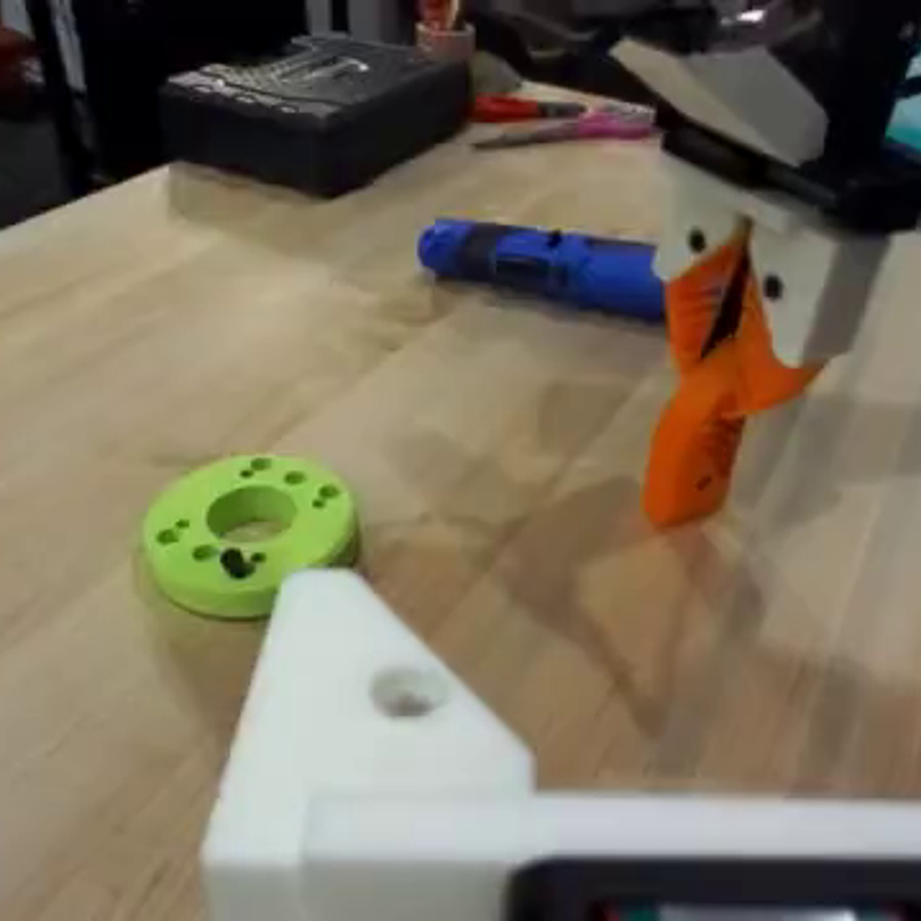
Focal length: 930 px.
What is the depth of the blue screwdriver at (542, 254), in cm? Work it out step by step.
Physical size ~ 4.1 cm
Edge pixels: (536, 294), (547, 231)
Apparent size = sqrt((547 - 536)**2 + (294 - 231)**2) = 64 px
Depth = focal length * physical size / apparent size = 930 * 4.1 / 64 = 59.6 cm
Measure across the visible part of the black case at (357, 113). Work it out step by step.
Physical size ~ 26.6 cm
Edge pixels: (162, 113), (469, 113)
Apparent size = 469 - 162 = 307 px
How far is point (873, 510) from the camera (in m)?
0.46
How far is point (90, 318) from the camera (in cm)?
56.3
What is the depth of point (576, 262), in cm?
58.6
